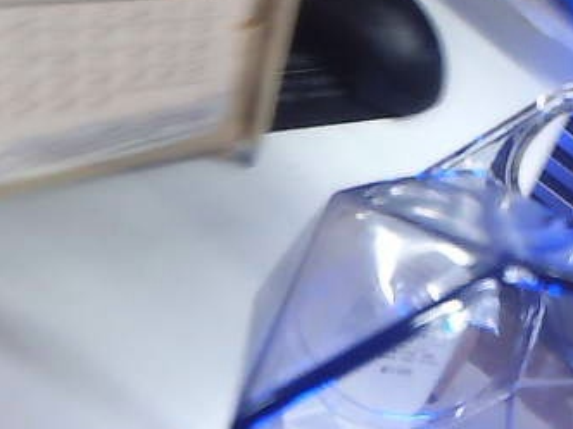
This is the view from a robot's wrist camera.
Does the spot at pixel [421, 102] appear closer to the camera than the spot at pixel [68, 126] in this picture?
no
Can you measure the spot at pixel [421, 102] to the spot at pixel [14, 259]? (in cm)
About 22.9 cm, straight-line.
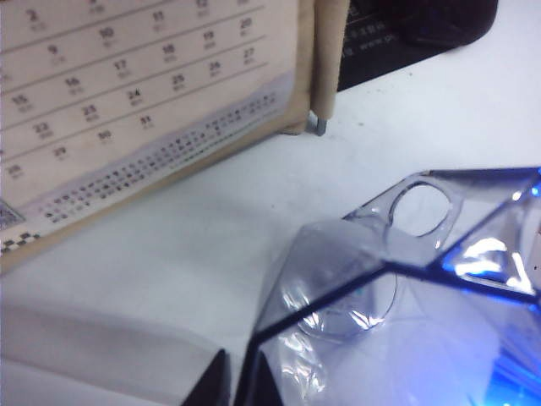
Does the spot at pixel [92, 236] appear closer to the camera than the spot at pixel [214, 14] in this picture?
no
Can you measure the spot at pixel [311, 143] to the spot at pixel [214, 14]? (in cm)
About 9.8 cm, straight-line.
